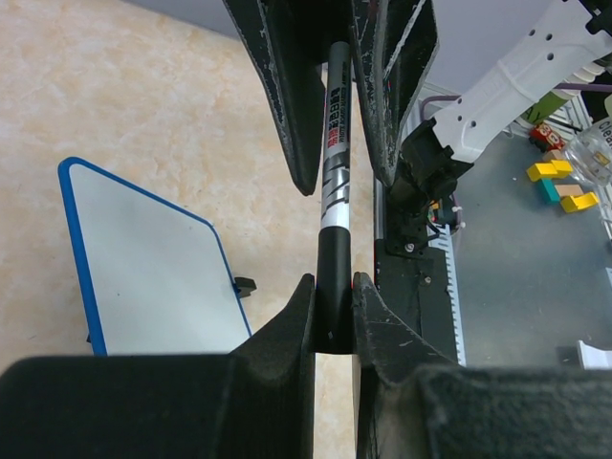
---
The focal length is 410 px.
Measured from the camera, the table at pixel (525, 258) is six hundred sixty-seven millimetres away.
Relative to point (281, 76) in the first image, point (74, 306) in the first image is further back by two hundred eighty-four millimetres.
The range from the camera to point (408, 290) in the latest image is five hundred sixty-four millimetres.
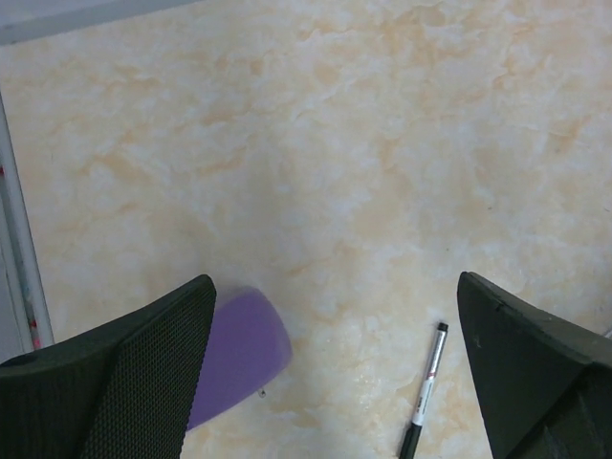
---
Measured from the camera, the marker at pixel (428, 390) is three hundred ninety-seven millimetres away.
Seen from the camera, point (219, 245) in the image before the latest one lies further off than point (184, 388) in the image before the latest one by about four hundred fifty-four millimetres.
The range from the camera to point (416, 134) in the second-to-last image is five hundred twenty-seven millimetres.
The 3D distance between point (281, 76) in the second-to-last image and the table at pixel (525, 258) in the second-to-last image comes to six hundred forty-nine millimetres.
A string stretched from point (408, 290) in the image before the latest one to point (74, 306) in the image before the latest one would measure three hundred ninety-eight millimetres.
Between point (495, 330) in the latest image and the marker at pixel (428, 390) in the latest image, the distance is three hundred twenty-four millimetres.
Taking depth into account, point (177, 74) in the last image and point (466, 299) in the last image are four hundred eight millimetres apart.
